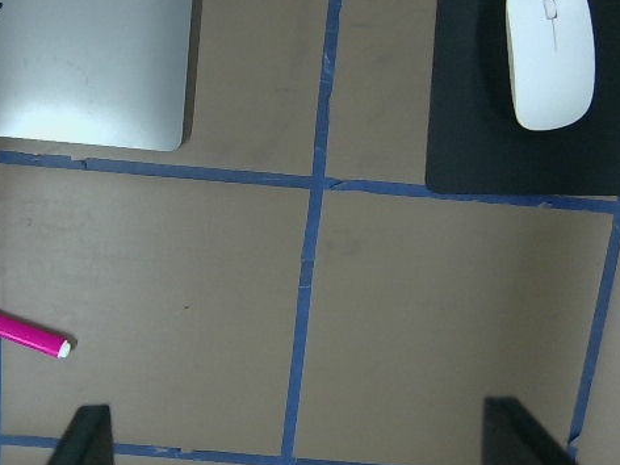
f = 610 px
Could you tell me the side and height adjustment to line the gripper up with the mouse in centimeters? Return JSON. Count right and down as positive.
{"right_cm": 19.2, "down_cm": -16.0}
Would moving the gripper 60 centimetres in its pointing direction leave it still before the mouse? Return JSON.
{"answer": false}
